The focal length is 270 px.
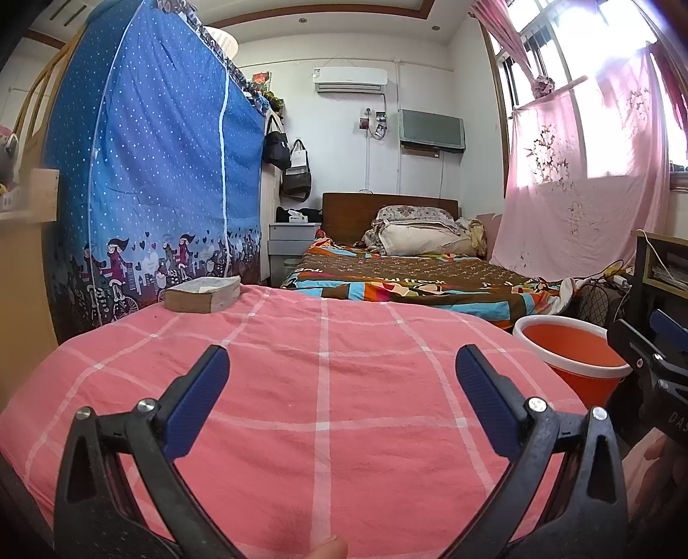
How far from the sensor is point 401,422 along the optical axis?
158mm

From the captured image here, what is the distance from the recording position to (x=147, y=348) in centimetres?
21.8

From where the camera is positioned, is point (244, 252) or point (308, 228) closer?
point (244, 252)

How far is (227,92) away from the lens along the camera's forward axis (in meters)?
1.076

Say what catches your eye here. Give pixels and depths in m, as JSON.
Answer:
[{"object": "pink checked cloth", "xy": [327, 387], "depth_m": 0.201}, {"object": "thick worn book", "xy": [202, 293], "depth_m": 0.342}]

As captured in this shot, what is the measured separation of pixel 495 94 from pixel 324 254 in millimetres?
2029

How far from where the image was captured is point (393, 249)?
2015mm

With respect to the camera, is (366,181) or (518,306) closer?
(518,306)

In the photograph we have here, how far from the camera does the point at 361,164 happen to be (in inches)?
101.58

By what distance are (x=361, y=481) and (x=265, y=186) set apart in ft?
7.296

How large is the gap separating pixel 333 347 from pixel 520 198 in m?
1.839

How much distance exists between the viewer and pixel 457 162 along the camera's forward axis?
8.218 ft

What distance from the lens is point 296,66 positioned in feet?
7.746

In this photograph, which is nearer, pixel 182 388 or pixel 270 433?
pixel 182 388

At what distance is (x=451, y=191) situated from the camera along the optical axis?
2.570 meters

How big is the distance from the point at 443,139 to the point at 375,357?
282.5 cm

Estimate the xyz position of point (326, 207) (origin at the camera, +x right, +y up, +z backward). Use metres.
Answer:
(-0.129, 0.660, -2.558)

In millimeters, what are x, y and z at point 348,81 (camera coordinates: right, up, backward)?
(93, 2024, -2248)
